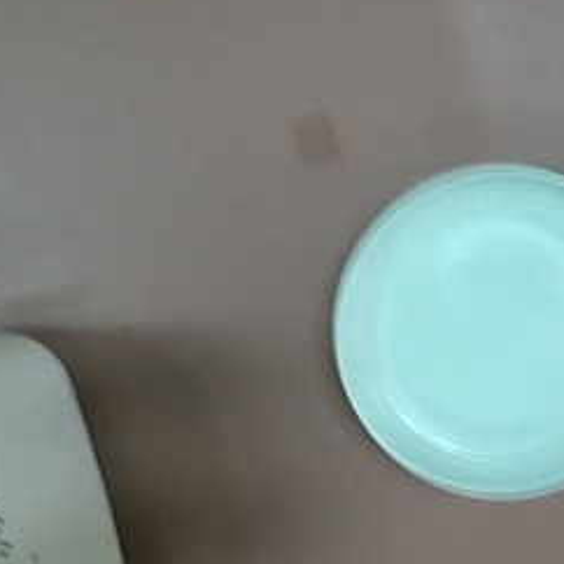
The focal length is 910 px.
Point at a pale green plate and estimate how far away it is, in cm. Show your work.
Pixel: (502, 320)
Edges: (501, 166), (501, 497)
Apparent size = 497 - 166 = 331 px
Physical size ≈ 20.3 cm
Depth = focal length · physical size / apparent size = 910 · 20.3 / 331 = 55.8 cm
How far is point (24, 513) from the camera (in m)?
0.456
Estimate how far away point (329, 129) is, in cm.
55.3
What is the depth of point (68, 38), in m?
0.549
